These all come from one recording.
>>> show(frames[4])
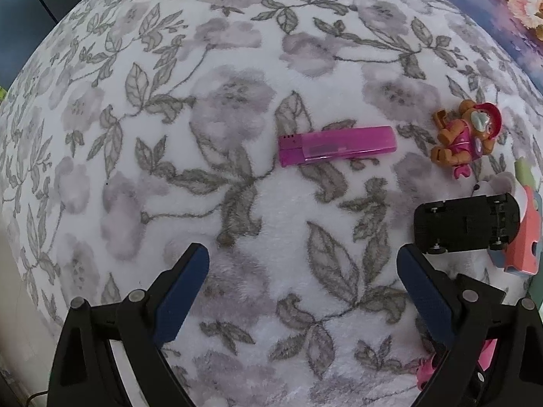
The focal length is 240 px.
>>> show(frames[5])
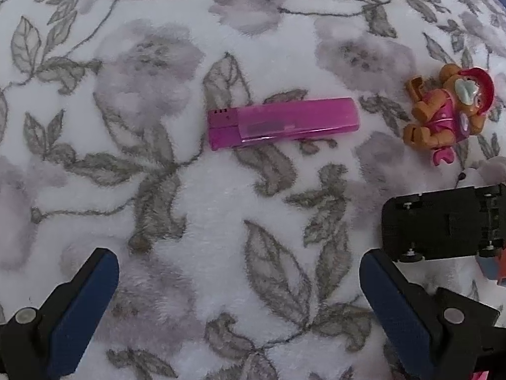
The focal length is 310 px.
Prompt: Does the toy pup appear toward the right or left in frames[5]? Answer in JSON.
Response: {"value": "right"}

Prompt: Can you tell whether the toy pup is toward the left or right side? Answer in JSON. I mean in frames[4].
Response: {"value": "right"}

